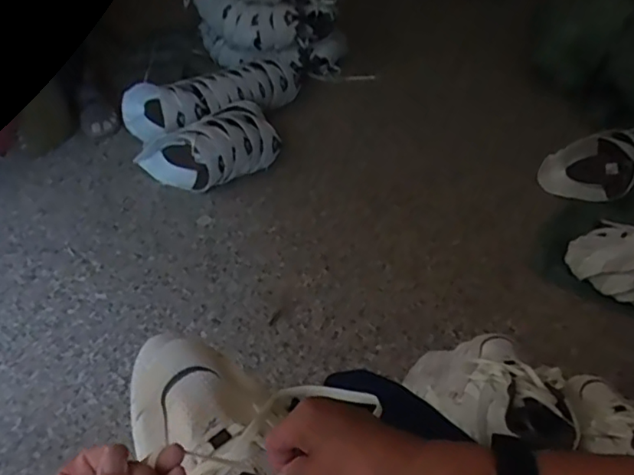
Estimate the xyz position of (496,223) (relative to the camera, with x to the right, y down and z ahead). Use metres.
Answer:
(0.408, -0.032, 1.306)

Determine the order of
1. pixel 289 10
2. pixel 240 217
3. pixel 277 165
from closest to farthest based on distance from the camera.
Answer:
1. pixel 240 217
2. pixel 277 165
3. pixel 289 10

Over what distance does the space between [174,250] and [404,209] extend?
0.52m

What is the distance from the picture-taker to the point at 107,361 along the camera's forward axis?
1.00 meters

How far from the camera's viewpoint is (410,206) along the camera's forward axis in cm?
133.4

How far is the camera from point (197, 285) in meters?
1.15

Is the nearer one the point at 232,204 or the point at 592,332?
the point at 592,332

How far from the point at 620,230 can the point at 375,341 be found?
53.0 cm

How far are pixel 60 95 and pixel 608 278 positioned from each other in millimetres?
1367

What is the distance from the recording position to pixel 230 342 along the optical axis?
107.6cm

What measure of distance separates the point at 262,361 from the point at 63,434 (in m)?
0.35

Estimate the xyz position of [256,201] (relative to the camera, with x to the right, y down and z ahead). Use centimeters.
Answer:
(-14.2, -8.6, 135.2)

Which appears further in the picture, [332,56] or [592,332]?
[332,56]

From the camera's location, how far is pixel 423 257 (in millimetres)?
1229

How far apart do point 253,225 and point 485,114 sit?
0.78m

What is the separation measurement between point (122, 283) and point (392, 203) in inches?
24.46

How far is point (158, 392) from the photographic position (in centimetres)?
43.6

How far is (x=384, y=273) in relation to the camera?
1191 millimetres

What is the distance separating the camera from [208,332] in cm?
107.8

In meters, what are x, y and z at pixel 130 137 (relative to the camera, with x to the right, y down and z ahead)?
(-0.500, -0.268, 1.539)

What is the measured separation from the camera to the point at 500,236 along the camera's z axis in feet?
4.16

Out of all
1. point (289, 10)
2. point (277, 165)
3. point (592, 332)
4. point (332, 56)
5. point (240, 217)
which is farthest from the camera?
point (332, 56)

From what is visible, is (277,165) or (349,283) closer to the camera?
(349,283)
